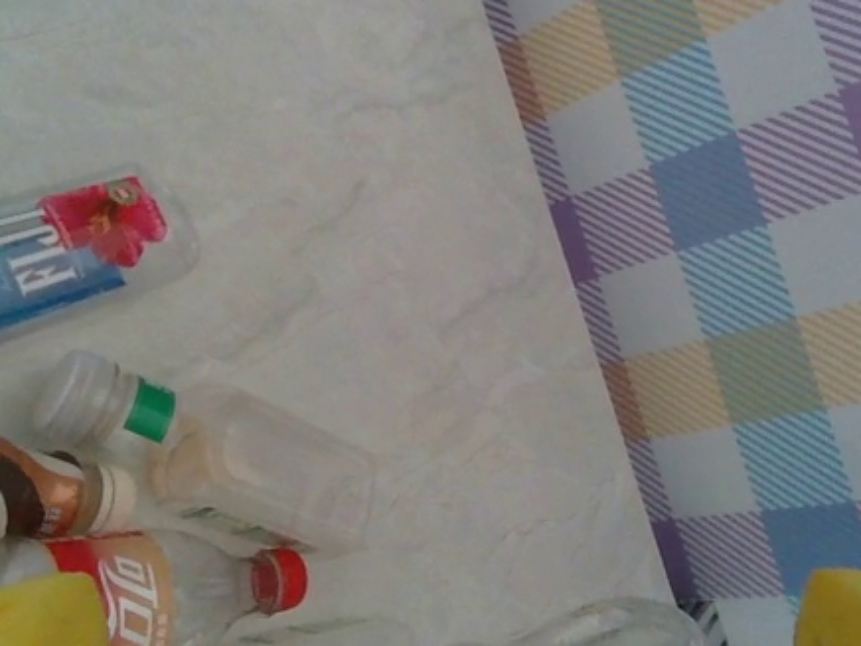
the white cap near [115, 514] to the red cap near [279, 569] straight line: 85 millimeters.
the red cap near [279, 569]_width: 27 millimeters.
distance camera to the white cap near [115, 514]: 333 millimeters.
